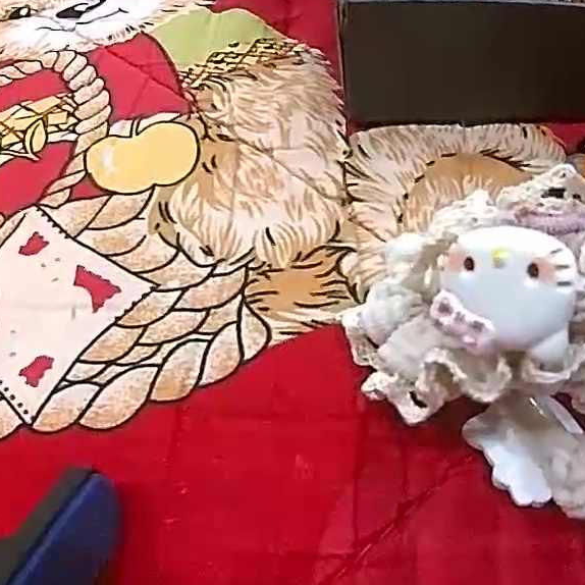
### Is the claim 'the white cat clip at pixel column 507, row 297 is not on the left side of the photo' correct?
yes

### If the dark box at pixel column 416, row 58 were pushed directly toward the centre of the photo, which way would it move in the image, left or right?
left

